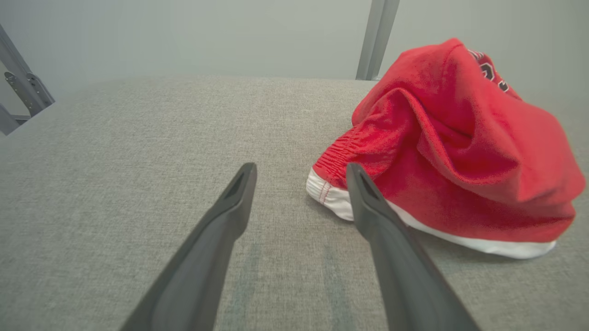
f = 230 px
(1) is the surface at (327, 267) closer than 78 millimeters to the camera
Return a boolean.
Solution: false
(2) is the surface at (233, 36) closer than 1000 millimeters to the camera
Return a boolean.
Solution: true
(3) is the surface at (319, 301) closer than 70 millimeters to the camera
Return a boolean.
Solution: false
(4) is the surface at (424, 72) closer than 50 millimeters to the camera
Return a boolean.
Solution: false
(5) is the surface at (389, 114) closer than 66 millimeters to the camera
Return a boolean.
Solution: false
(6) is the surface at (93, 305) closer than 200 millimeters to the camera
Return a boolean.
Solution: true
